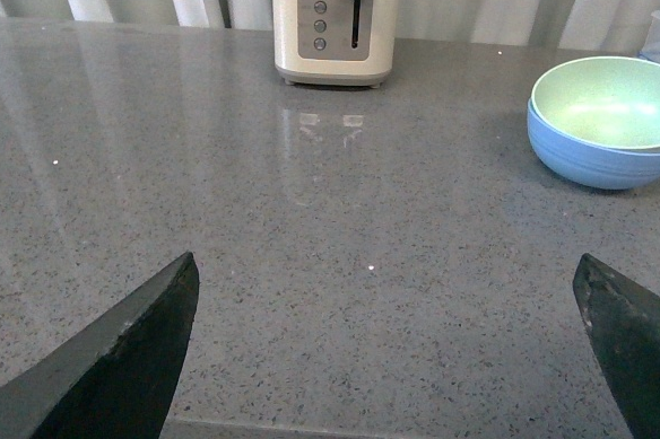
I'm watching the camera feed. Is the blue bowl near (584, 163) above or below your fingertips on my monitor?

above

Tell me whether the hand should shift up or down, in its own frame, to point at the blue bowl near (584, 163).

down

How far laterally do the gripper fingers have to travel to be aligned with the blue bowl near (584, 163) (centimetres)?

19.7 right

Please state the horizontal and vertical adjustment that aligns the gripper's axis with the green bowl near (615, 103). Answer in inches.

10.3 right, 3.5 down

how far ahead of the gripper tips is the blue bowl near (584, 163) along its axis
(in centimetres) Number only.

25.2

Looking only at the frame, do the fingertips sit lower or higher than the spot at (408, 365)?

higher

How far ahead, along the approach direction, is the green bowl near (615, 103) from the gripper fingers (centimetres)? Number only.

33.8

